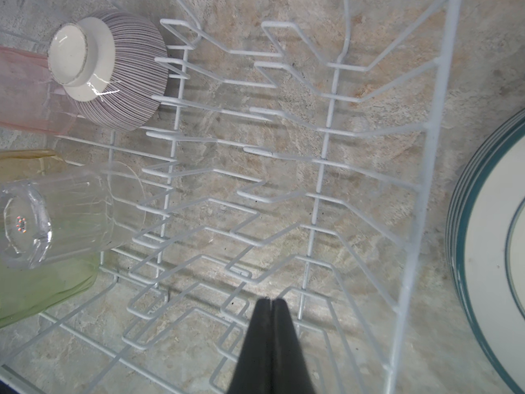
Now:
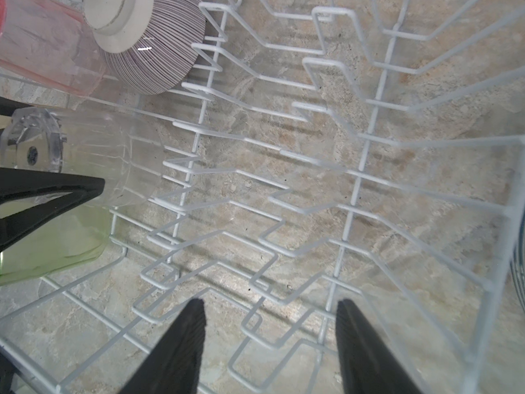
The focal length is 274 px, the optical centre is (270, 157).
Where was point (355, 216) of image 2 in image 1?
[316, 233]
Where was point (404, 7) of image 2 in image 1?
[347, 37]
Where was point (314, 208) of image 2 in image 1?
[283, 226]
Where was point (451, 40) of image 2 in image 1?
[391, 65]
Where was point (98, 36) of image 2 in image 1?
[66, 87]
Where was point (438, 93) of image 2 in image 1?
[383, 114]
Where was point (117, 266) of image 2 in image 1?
[110, 291]
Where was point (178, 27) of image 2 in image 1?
[142, 72]
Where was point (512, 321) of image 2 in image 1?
[458, 312]
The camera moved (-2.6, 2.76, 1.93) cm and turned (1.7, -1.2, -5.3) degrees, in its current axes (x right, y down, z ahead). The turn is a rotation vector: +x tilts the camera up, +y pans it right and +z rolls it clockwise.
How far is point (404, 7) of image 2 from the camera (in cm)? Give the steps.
Same point in image 1: (347, 37)
Lens distortion: small, but non-square pixels can throw off triangulation
Estimated depth ≈ 21.2 cm
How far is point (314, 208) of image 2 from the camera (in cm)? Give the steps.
Same point in image 1: (283, 226)
Lens distortion: small
Without the rotation = (283, 226) rotated by (-1.7, 1.2, 5.3) degrees = (282, 236)
Shift in x = 282 - 314 = -32 px
Pixels from centre = 282 - 270 = 12 px
Depth = (focal length * move right - pixels from centre * move ahead) / shift = (274 * (-2.6) - 12 * 1.93) / (-32) = (-712.4 - 23.16) / (-32) = -735.56 / (-32) = 23.0 cm
